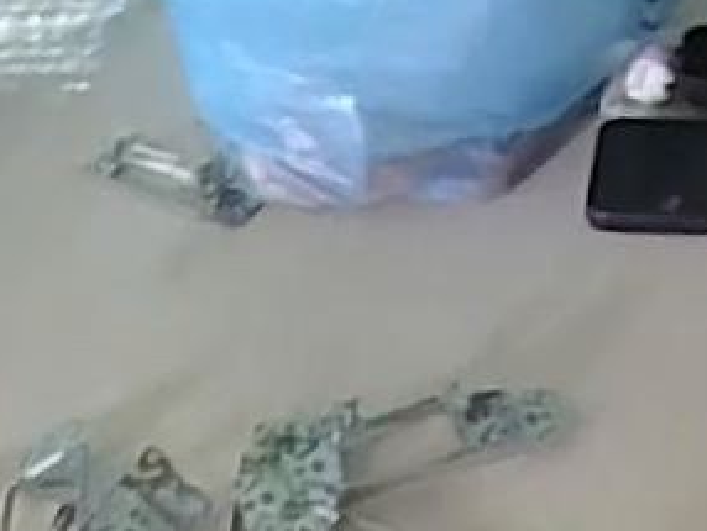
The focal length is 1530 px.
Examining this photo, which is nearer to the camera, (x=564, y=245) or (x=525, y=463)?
(x=525, y=463)

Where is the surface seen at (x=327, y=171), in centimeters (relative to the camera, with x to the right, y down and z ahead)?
(-1.2, -4.3, 69.7)

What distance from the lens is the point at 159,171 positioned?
29.22 inches

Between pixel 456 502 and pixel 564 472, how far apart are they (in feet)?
0.142

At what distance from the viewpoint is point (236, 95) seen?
70.1cm

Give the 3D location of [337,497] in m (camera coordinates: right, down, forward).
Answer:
(-0.005, 0.082, 0.552)

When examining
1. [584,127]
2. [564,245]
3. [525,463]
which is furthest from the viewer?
[584,127]

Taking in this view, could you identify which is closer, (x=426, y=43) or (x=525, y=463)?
(x=525, y=463)

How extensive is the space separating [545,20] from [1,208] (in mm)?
276

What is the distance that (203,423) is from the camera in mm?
619

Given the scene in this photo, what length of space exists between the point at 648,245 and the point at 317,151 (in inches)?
6.07

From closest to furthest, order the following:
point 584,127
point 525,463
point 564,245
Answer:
point 525,463
point 564,245
point 584,127

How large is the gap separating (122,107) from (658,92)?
10.38 inches

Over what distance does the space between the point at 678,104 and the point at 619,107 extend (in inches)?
1.13

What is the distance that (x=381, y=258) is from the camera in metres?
0.652

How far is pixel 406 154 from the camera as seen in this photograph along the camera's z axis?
0.690 m

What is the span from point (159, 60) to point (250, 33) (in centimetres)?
10.2

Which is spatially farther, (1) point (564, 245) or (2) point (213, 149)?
(2) point (213, 149)

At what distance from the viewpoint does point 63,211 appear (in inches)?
28.93

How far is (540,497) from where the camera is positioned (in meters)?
0.558

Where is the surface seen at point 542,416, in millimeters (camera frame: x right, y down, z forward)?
(72, 57, 584)

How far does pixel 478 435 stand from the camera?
58.1 centimetres

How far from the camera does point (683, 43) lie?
2.381ft
